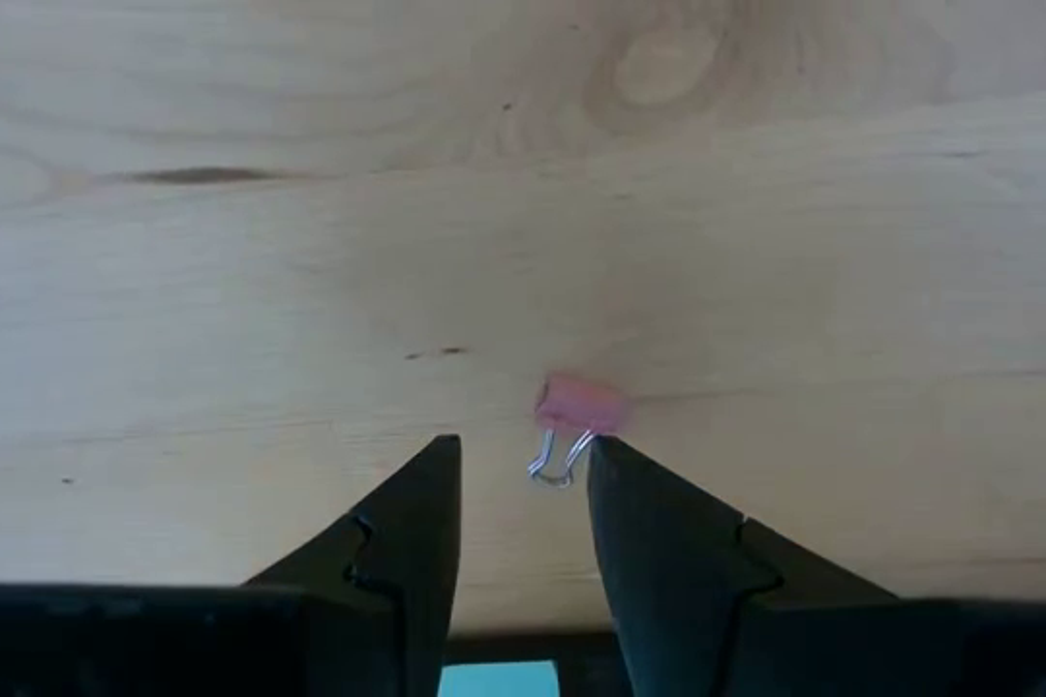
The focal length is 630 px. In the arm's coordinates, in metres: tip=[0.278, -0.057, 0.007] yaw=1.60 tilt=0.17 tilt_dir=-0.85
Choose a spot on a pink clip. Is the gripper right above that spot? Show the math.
Pink clip: pixel (576, 411)
Spot straight below the gripper: (532, 420)
Offset right in the image ≈ 0.008 m
Offset up in the image ≈ 0.002 m
Image right, in the arm's axes = (cos(yaw), sin(yaw)) = (cos(1.60), sin(1.60)) = (-0.029, 1.000)
Image up, in the arm's axes = (-sin(yaw), cos(yaw)) = (-1.000, -0.029)
Move = offset right × image right + offset up × image up = 0.008 × (-0.029, 1.000) + 0.002 × (-1.000, -0.029) = (-0.002, 0.008) m
Target = tip + move = (0.278, -0.057) + (-0.002, 0.008) = (0.276, -0.049) m
Length of the move = √((-0.002)² + 0.008²) = 0.008 m
Lined up (within 0.02 m)? 0.008 < 0.02, so yes
